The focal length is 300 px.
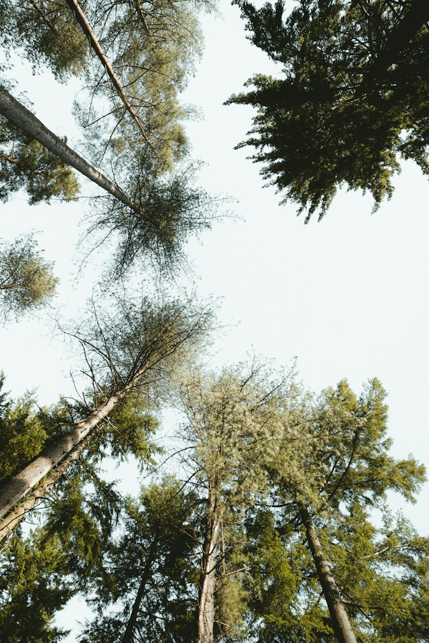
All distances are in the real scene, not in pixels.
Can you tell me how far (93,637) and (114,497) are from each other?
9.57 feet

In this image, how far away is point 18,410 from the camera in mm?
6263

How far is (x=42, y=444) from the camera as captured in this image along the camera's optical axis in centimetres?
605

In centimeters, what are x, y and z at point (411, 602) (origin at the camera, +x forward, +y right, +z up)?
(737, 387, -569)

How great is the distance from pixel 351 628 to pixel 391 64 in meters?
9.14

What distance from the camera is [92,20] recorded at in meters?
4.52

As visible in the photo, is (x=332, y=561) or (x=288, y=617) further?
(x=332, y=561)

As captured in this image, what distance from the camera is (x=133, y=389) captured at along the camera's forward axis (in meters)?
6.56

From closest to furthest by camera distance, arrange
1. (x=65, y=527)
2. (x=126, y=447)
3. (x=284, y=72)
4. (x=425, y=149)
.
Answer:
(x=284, y=72) < (x=425, y=149) < (x=65, y=527) < (x=126, y=447)

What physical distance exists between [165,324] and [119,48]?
5.90 m

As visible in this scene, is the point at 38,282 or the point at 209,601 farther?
the point at 38,282

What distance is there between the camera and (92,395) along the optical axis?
284 inches

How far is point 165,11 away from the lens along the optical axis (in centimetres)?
505

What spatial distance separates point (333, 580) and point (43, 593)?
573cm

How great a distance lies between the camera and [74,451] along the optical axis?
4793mm

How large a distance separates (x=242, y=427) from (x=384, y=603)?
4.52 meters

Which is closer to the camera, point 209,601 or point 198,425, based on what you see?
point 209,601

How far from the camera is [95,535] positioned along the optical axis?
5.64 metres

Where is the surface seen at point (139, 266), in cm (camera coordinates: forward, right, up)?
(727, -204, 146)

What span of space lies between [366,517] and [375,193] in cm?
749

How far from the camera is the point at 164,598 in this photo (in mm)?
6645

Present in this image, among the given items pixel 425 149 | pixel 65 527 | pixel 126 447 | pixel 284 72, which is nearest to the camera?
pixel 284 72

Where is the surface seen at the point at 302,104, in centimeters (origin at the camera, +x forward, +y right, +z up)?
(413, 116, 309)
